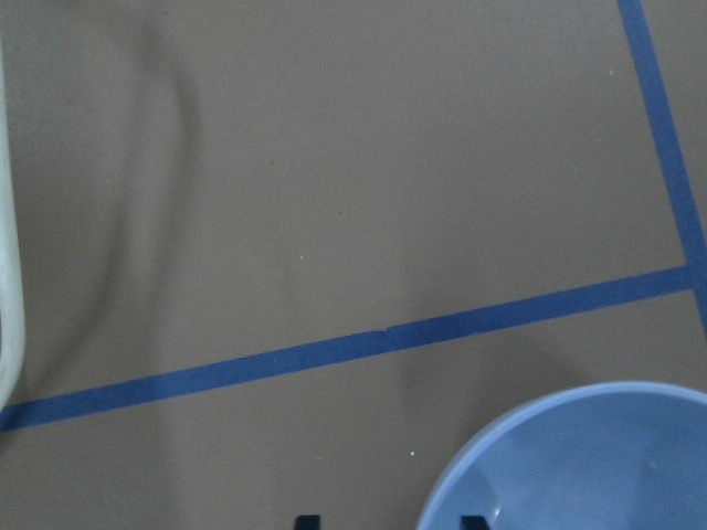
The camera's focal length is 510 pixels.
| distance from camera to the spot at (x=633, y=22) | 221 millimeters |
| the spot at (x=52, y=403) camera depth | 207 millimeters |
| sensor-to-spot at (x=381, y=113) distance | 217 millimeters |
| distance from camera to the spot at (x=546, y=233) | 212 millimeters |
